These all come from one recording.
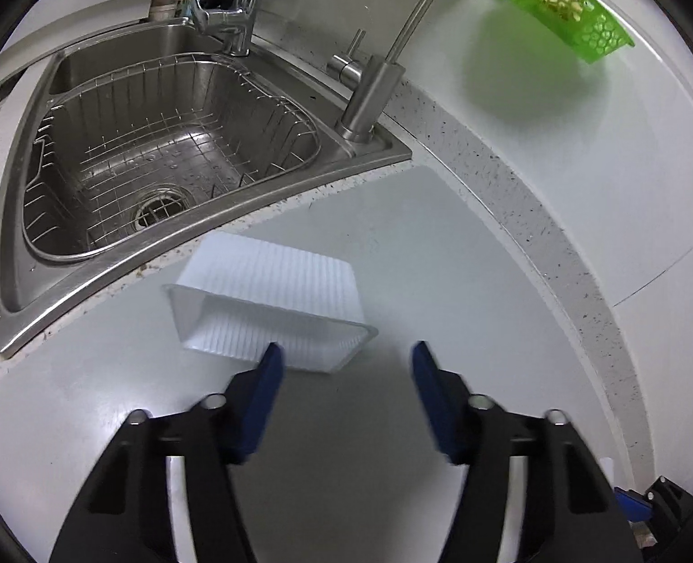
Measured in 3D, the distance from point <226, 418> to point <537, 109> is 35.5 cm.
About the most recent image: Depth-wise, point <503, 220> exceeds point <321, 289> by 18.3 cm.
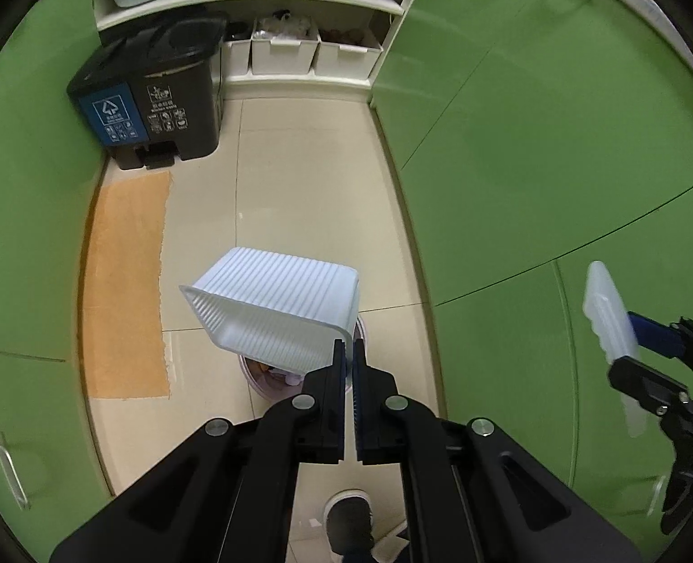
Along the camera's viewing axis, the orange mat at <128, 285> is 54.1 cm out.
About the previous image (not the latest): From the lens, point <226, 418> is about 7.0 cm away.
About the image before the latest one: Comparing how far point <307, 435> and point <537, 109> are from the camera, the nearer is point <307, 435>.
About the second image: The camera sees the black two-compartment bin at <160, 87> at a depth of 39.2 cm.
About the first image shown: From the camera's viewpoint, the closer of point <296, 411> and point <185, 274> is point <185, 274>.
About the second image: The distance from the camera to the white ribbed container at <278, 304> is 10.6 cm.
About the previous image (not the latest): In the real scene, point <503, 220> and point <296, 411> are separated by 30.1 cm, point to point.
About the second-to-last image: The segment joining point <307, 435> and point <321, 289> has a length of 7.1 cm.
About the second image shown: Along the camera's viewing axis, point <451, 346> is 60.2 cm out.
